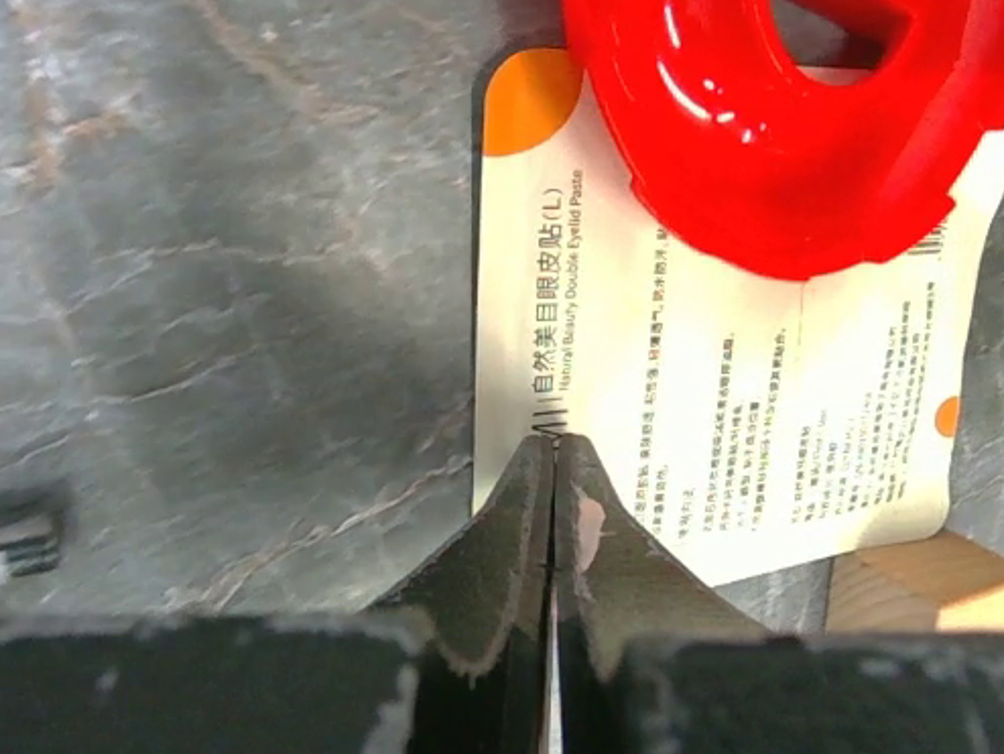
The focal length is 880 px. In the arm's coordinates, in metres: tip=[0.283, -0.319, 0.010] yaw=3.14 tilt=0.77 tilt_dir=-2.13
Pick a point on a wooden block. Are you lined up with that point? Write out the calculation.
Wooden block: at (935, 584)
Where the gripper would land, going straight down: (542, 450)
Gap right in the image ≈ 0.080 m
Gap up in the image ≈ -0.038 m
Image right, in the arm's axes = (cos(yaw), sin(yaw)) = (cos(3.14), sin(3.14)) = (-1.000, 0.002)
Image up, in the arm's axes = (-sin(yaw), cos(yaw)) = (-0.002, -1.000)
Move = gap right * image right + gap up * image up = 0.080 * (-1.000, 0.002) + (-0.038) * (-0.002, -1.000) = (-0.080, 0.038) m
Goal = tip + move = (0.283, -0.319) + (-0.080, 0.038) = (0.203, -0.281) m
Distance to move = sqrt((-0.080)^2 + 0.038^2) = 0.089 m
Lined up (within 0.02 m)? 0.089 >= 0.02, so no
